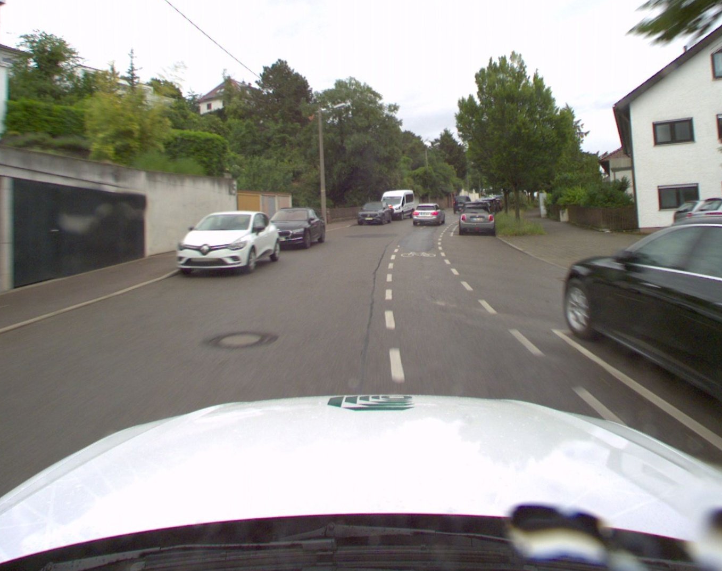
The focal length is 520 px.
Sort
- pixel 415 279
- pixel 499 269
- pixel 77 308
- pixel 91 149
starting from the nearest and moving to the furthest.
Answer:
pixel 77 308
pixel 415 279
pixel 499 269
pixel 91 149

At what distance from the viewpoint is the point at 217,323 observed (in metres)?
7.33

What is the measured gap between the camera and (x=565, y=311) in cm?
634

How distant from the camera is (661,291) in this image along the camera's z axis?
4378 millimetres

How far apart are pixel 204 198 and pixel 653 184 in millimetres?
18430

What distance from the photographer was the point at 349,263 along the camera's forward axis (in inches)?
561

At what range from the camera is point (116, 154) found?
18.2 meters

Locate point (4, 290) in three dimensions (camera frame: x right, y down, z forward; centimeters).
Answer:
(-700, 6, 1031)

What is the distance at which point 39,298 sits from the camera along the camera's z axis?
979 centimetres

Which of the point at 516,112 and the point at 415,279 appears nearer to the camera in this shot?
the point at 415,279

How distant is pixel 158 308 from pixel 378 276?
492 cm

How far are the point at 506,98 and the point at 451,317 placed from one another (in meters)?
19.1

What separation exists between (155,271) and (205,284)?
2245 millimetres

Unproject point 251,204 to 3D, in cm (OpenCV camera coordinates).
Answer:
(-640, -471, 2980)

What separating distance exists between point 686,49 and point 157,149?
1864cm

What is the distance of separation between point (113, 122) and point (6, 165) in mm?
8861

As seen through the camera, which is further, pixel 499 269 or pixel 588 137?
pixel 588 137

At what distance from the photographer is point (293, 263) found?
48.2ft

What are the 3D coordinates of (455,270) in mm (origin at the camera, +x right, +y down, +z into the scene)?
(2280, -388, 12591)

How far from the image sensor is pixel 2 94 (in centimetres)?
1984

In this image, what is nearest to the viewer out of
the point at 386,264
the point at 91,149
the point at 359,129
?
the point at 386,264

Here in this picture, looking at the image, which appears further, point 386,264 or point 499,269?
point 386,264

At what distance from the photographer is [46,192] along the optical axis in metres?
11.3
